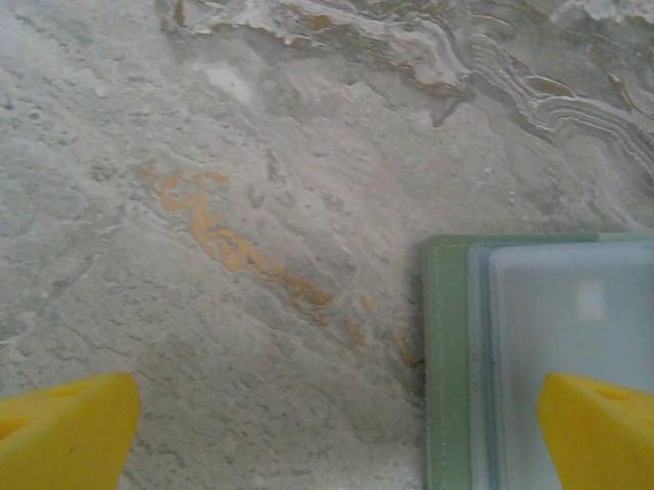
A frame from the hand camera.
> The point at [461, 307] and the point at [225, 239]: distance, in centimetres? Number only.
7.4
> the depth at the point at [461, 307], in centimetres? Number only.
12.0
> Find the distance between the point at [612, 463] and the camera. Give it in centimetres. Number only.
7.0
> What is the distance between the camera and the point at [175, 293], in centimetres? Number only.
11.9
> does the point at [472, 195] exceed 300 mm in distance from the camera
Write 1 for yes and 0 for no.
0
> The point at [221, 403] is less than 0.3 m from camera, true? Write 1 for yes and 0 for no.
1
